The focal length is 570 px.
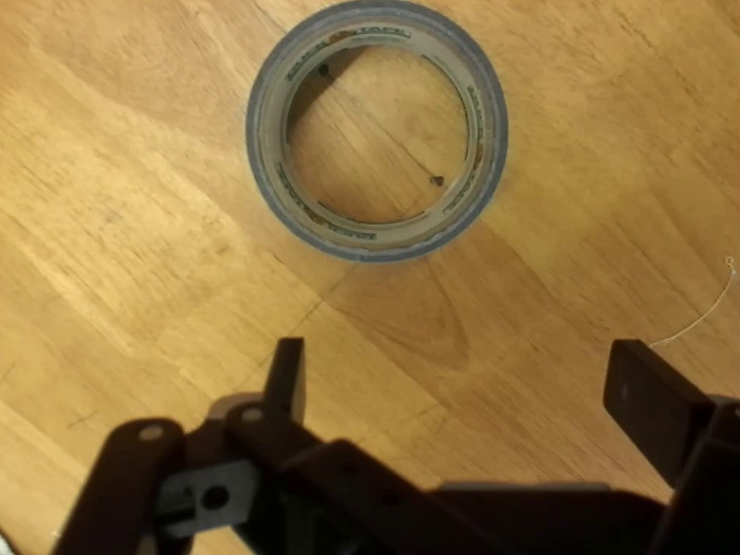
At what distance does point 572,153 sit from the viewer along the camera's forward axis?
245mm

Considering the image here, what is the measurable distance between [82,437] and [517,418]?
0.220 meters

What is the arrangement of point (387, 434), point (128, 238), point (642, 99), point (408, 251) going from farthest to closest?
point (387, 434)
point (128, 238)
point (642, 99)
point (408, 251)

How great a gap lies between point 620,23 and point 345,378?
19.3 cm

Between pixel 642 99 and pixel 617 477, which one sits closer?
pixel 642 99

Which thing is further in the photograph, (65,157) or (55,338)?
(55,338)

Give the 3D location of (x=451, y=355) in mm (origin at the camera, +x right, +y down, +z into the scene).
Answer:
(38, 37, 269)

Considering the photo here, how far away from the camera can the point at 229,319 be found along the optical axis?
26.8cm

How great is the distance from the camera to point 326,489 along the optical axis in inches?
3.39

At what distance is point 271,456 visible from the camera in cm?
10.0

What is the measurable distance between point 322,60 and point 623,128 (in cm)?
13.0

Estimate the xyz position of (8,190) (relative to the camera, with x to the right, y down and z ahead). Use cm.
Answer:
(-16.6, -4.0, 25.5)

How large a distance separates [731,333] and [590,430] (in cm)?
7.7

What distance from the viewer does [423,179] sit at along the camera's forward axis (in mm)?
249

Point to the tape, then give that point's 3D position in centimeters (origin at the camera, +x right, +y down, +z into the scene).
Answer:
(266, 130), at (-3.7, -5.2, 20.0)

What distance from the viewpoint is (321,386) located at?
275 mm

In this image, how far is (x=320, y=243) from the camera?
208 mm

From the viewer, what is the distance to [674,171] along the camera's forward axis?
0.806 feet
